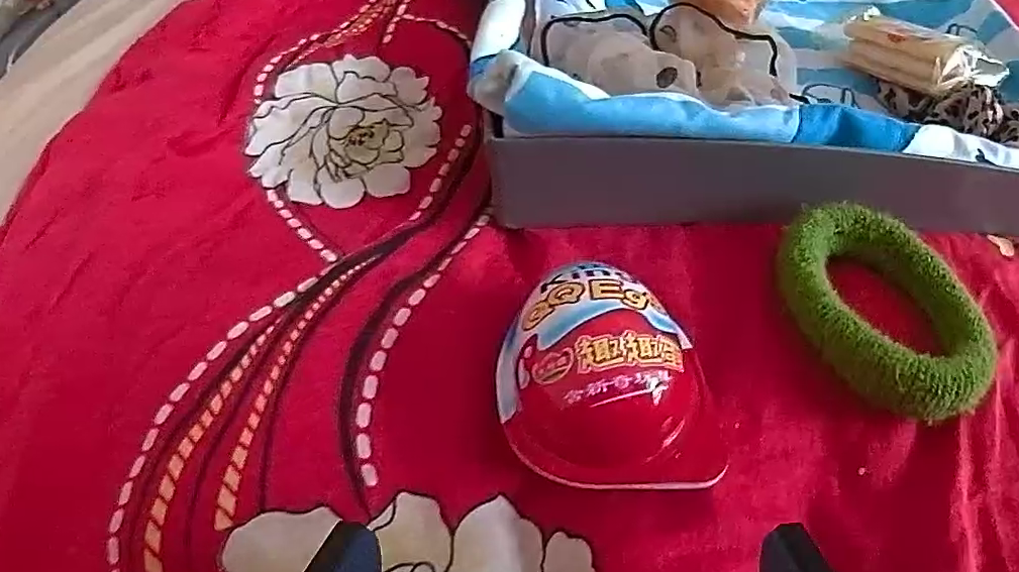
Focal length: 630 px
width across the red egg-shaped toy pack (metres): 0.054
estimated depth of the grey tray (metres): 0.203
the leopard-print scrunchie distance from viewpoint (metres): 0.217
